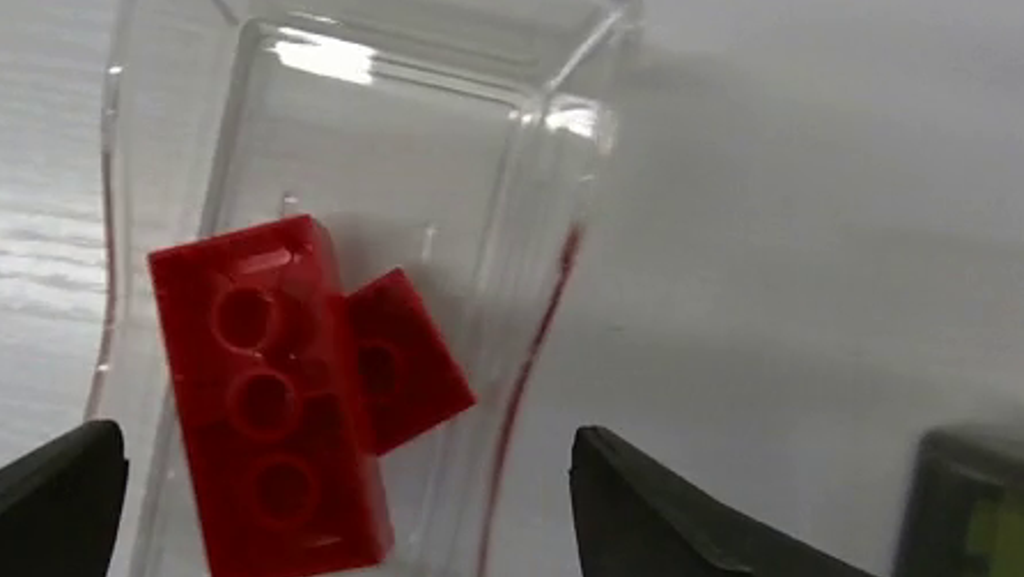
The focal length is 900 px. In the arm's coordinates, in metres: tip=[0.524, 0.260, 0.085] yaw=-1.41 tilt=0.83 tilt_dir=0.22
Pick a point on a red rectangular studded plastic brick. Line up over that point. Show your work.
Red rectangular studded plastic brick: at (253, 316)
Where the gripper would land: (350, 434)
Gap right in the image ~ -0.018 m
Gap up in the image ~ 0.021 m
Image right, in the arm's axes = (cos(yaw), sin(yaw)) = (cos(-1.41), sin(-1.41)) = (0.160, -0.987)
Image up, in the arm's axes = (-sin(yaw), cos(yaw)) = (0.987, 0.160)
Move = gap right * image right + gap up * image up = -0.018 * (0.160, -0.987) + 0.021 * (0.987, 0.160) = (0.018, 0.021) m
Goal = tip + move = (0.524, 0.260) + (0.018, 0.021) = (0.542, 0.281) m
Distance to move = sqrt(0.018**2 + 0.021**2) = 0.028 m
Lined up already (within 0.02 m)? 0.028 >= 0.02, so no
